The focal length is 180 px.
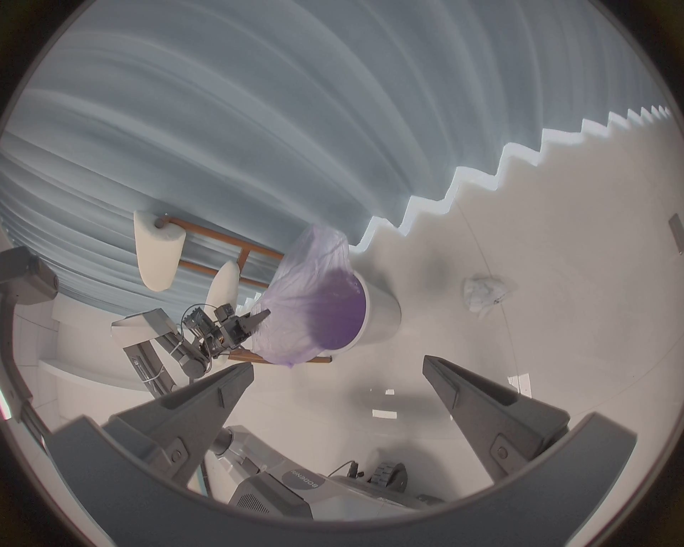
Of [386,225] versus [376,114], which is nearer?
[376,114]

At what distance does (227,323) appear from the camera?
1.117 ft

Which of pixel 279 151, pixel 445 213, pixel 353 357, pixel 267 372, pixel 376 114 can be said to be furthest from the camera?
pixel 267 372

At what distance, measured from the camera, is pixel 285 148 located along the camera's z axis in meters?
0.439

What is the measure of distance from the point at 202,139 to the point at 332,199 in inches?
16.59

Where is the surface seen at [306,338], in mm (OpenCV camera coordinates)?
(-82, 149, 421)

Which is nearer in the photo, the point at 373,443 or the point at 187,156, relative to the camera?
the point at 187,156

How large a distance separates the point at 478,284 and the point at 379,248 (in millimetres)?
391

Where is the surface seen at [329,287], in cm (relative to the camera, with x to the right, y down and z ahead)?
(-2.8, 3.0, 44.0)

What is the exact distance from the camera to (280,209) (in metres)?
0.647

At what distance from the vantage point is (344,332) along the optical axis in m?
0.494

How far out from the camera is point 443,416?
0.389m

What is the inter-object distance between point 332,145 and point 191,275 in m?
1.071

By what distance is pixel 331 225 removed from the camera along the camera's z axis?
632mm

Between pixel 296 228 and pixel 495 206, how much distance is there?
0.705 meters

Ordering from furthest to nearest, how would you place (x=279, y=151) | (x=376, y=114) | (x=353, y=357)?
(x=353, y=357)
(x=279, y=151)
(x=376, y=114)

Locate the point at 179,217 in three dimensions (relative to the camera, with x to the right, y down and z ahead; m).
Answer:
(-0.511, -0.182, 0.454)

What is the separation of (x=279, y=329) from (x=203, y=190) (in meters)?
0.491

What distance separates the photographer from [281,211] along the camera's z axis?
0.650 meters

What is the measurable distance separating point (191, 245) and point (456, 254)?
1.057 metres

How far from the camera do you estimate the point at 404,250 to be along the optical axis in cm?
63.7

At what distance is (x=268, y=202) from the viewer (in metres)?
0.610

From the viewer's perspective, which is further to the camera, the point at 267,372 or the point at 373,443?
the point at 267,372
